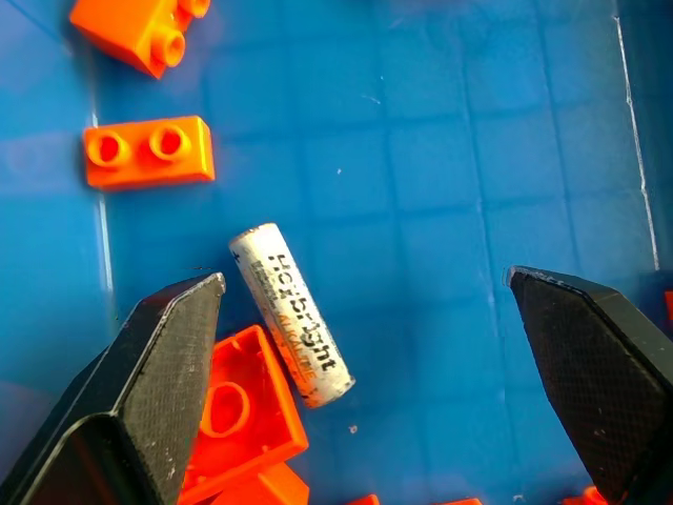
> What distance is the surface at (600,441) from the camera at? Roughly is fine.
70mm
> closest to cam between the orange brick at (237,411) and the surface at (631,198)?
the orange brick at (237,411)
> The surface at (323,490) — depth? Roughly is fine.
114mm
> 47mm — is the surface at (77,93) closer than that to the camera? Reply YES or NO.
NO
> Determine the distance from the orange brick at (237,411) to the surface at (600,441). Roughly is fine.
75mm
> What depth does the camera see the surface at (284,475) at? Roughly is fine.
107mm
> What depth would a depth sensor at the camera report for the surface at (102,156)? Roughly is fine.
106mm
> Estimate how far from the lens the surface at (134,73) is. Roughly is fine.
118mm
